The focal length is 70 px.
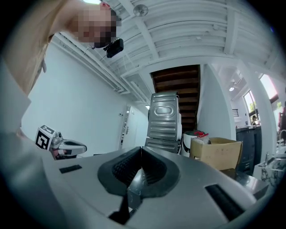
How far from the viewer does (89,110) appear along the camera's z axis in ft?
4.910

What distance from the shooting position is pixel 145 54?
1261 millimetres

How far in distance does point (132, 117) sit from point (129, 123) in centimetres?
29.8

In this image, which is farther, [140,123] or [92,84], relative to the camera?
[140,123]

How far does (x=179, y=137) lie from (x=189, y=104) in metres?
1.467

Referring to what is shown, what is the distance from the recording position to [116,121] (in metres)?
2.283

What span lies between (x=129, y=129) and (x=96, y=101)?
1.630 metres

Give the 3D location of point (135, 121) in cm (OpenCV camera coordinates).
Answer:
(-37.0, 32.8, 312.1)

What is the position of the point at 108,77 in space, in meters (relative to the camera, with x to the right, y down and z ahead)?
(-0.977, -1.036, 1.671)

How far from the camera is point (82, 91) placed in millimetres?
1315

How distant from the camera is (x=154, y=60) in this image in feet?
3.902

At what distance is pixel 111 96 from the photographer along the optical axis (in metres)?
2.096

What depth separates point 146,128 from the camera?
13.630ft

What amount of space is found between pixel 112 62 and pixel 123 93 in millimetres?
1088

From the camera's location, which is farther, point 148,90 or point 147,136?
point 148,90

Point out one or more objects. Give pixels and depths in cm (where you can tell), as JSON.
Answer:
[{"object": "cabinet", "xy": [164, 120], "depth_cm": 103.8}, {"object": "box", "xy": [217, 152]}]

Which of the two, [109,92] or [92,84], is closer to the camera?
[92,84]

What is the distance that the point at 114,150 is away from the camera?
213.2 centimetres
